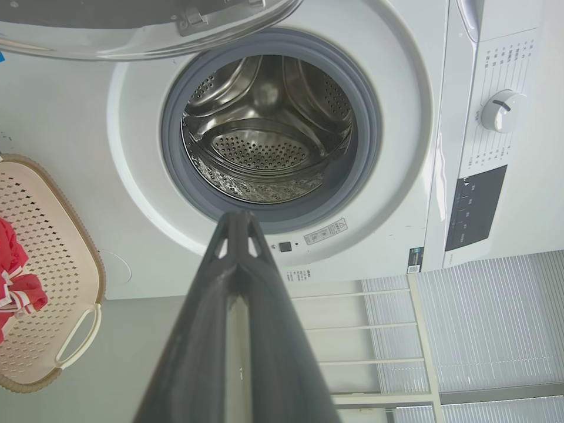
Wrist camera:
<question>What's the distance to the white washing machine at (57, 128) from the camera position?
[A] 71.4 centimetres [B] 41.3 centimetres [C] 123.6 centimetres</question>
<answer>[B] 41.3 centimetres</answer>
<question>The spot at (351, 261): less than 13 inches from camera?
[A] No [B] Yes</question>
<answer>[A] No</answer>
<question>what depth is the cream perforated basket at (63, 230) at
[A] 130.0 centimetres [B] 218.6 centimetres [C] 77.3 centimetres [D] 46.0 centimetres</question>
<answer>[D] 46.0 centimetres</answer>
